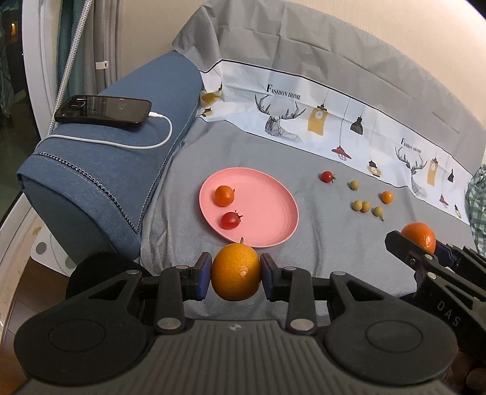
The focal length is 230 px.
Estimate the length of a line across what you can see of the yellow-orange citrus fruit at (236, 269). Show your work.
Actual span ~ 3.7 cm
Opposite edges: (236, 242), (236, 301)
Span in the image = 301 - 242 = 59 px
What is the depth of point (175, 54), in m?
0.602
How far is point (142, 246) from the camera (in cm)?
32.2
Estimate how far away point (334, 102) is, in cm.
70.1
